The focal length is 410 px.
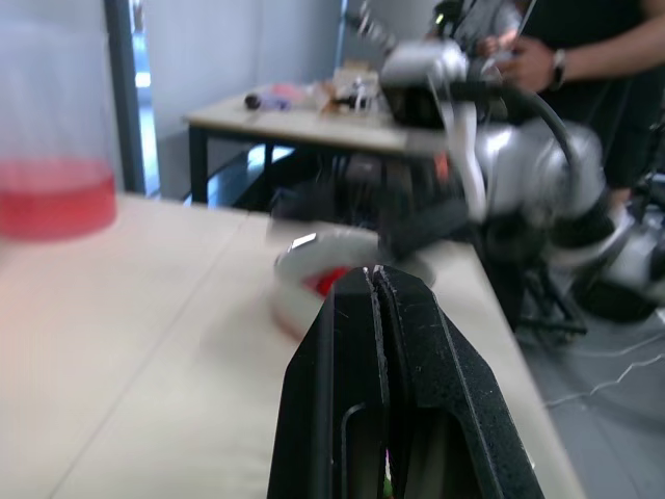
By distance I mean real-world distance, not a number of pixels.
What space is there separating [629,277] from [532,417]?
0.150m

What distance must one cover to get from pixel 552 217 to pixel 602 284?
0.079 metres

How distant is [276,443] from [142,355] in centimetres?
38.6

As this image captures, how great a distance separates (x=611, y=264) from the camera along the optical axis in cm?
32.3

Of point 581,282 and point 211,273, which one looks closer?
point 581,282

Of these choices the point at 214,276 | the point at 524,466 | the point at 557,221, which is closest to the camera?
the point at 524,466

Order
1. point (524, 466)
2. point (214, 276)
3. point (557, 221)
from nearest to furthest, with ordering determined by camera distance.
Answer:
point (524, 466)
point (557, 221)
point (214, 276)

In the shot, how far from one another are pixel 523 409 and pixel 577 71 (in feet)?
2.608

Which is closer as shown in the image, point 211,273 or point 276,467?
point 276,467

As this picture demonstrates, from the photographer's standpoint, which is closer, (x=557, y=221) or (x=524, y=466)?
(x=524, y=466)

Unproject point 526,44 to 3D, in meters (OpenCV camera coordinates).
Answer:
(0.406, -0.438, 0.872)

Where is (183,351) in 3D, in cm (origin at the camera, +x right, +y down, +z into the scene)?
(-15.1, 10.2, 40.3)

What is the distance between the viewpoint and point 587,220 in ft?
1.001

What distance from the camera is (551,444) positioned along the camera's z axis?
0.359m

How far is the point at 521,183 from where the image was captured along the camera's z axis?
0.296 m

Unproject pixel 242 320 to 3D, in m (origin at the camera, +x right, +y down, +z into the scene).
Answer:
(-0.104, 0.080, 0.454)

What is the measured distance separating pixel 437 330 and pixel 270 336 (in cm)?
38.7

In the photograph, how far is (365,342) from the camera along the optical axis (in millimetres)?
66

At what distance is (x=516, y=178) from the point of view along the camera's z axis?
294 mm

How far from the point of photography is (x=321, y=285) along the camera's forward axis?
465 mm

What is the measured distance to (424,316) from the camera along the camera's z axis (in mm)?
71

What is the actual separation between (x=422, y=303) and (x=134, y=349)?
0.397m

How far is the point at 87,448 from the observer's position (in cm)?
30.2
